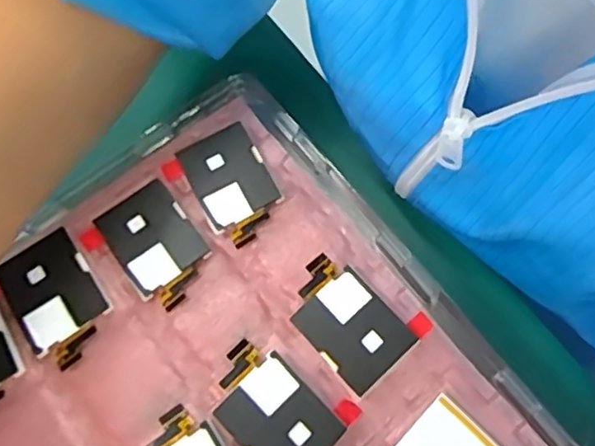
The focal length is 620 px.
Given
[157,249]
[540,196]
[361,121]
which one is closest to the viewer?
[540,196]

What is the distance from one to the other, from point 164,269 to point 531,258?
0.162m

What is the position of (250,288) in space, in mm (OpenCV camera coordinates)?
(-19, 29, 287)

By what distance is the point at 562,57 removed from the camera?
0.205 m

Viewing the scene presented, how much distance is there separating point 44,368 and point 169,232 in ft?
0.245

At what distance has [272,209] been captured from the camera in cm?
29.8

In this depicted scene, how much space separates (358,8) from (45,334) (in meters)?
0.192

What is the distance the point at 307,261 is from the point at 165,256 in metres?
0.064

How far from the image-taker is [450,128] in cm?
20.7

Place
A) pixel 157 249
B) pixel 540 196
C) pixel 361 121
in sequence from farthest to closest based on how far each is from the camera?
pixel 157 249 > pixel 361 121 > pixel 540 196

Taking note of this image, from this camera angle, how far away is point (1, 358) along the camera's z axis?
297mm

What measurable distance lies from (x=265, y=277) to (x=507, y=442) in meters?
0.125

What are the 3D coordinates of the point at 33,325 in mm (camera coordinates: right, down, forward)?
(-109, 43, 298)

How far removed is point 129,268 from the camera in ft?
0.981

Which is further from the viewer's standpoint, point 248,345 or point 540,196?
point 248,345

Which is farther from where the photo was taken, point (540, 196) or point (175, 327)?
point (175, 327)

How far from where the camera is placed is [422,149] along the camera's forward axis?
0.239m

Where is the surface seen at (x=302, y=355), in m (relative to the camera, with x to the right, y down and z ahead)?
(0.004, 0.057, 0.277)

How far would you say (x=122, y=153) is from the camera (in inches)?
13.03

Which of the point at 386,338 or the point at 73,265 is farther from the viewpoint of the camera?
the point at 73,265

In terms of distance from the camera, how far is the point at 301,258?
11.28 inches

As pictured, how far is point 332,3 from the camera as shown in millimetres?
249
